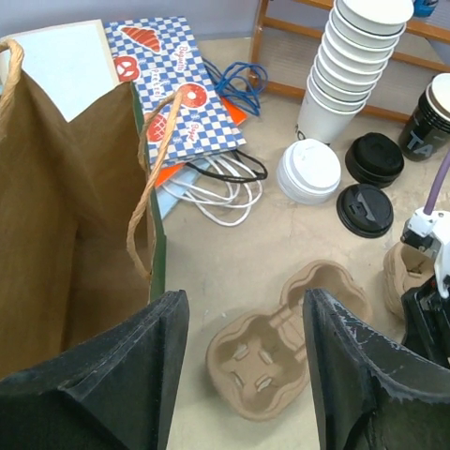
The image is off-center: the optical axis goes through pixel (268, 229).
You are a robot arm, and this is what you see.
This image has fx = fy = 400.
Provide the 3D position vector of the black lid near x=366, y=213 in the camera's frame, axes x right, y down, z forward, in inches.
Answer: (5.7, -0.9, 23.4)
